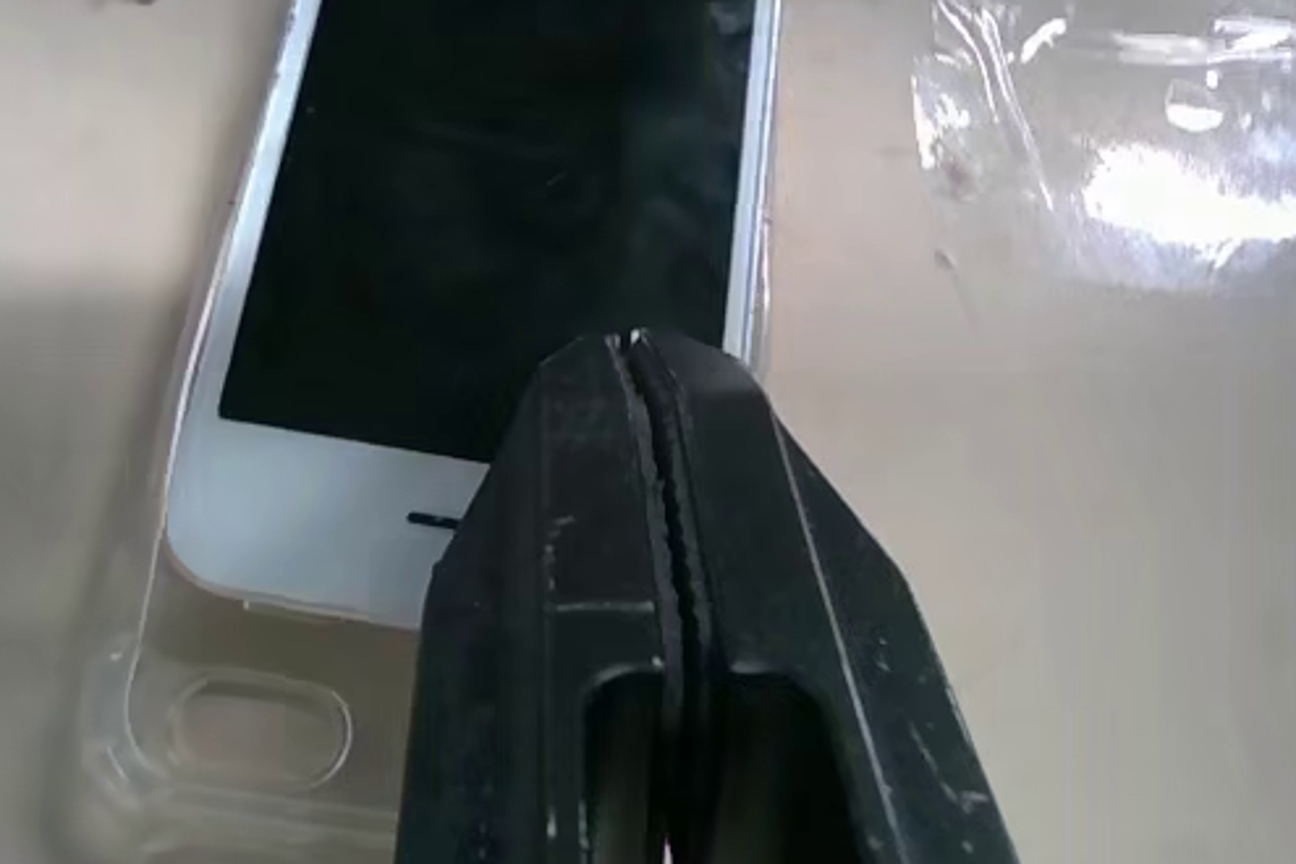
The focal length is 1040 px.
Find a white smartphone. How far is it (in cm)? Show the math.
Location: (511, 158)
Endpoints: (270, 98), (759, 236)
Size in the image = √((759 - 270)² + (236 - 98)²) = 508 px
Actual size ≈ 5.7 cm
Distance = focal length × actual size / size in the image = 1040 × 5.7 / 508 = 11.7 cm
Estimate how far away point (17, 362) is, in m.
0.107
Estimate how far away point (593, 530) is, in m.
0.066
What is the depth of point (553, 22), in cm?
12.1
